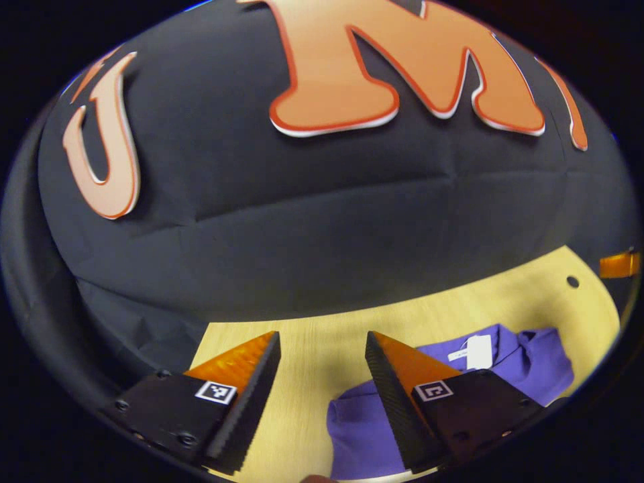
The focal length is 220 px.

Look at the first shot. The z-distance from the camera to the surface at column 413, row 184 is 25 cm.
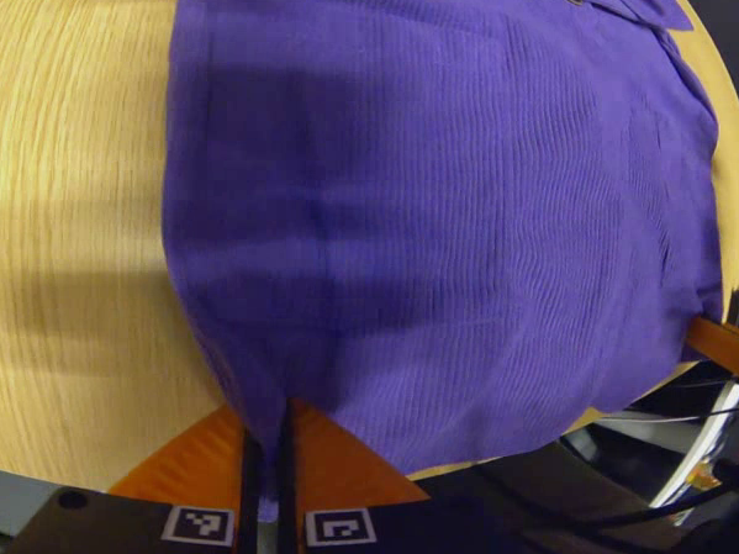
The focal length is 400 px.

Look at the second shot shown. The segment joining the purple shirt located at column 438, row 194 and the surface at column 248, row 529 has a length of 14 cm.
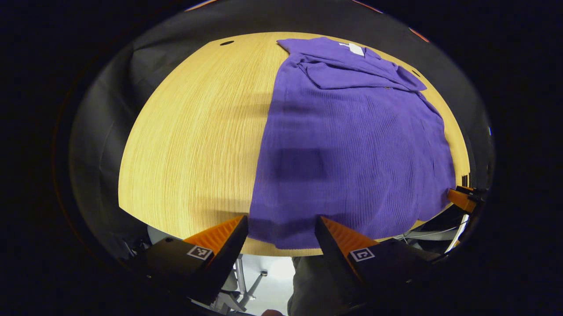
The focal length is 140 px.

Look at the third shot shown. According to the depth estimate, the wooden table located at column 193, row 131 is 17 cm from the camera.
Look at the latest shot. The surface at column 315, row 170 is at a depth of 15 cm.
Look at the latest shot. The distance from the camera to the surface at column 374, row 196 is 14 cm.
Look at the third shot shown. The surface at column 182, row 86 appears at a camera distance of 22 cm.
